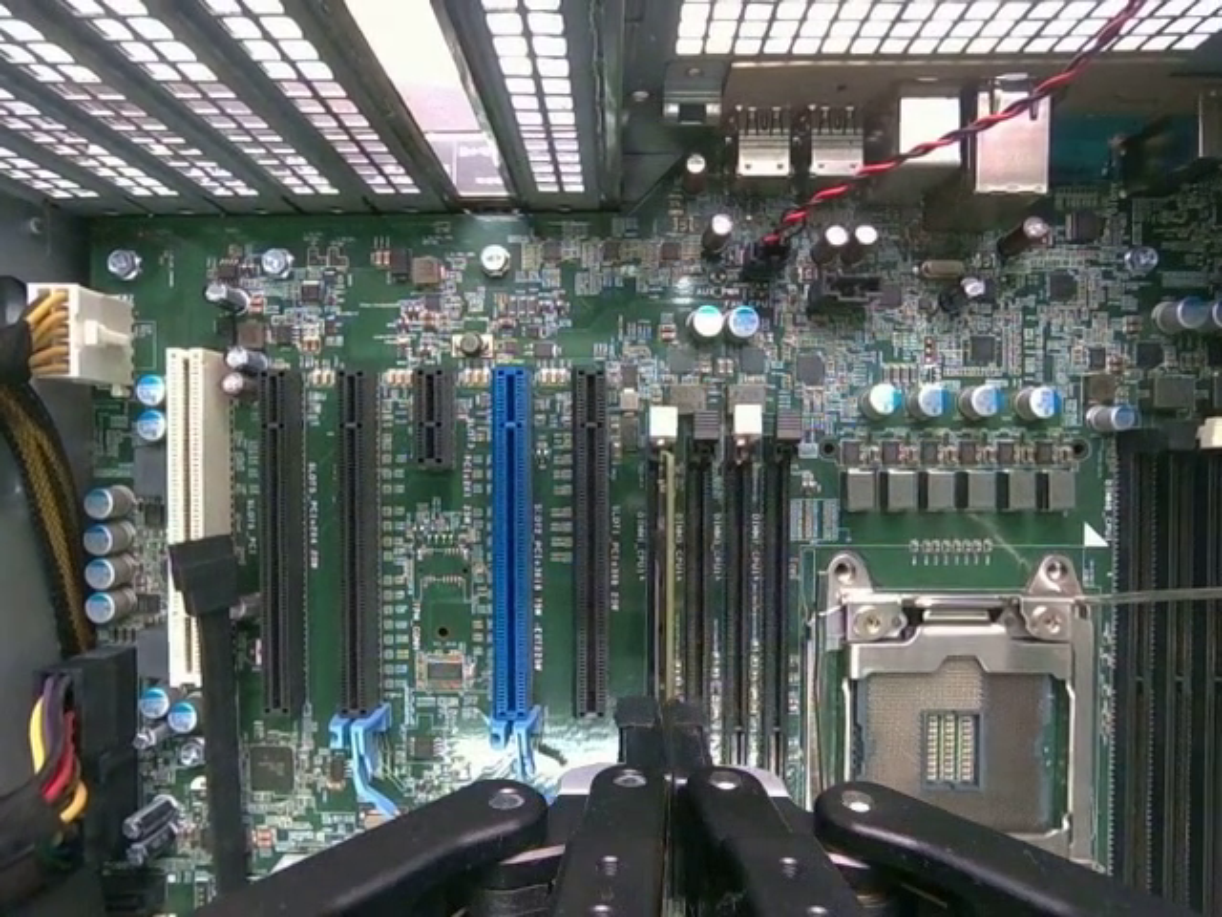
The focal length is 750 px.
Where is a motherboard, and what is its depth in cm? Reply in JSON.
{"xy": [531, 469], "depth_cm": 20.3}
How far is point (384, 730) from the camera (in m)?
0.205
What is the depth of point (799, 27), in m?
0.154
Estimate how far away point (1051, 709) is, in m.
0.200
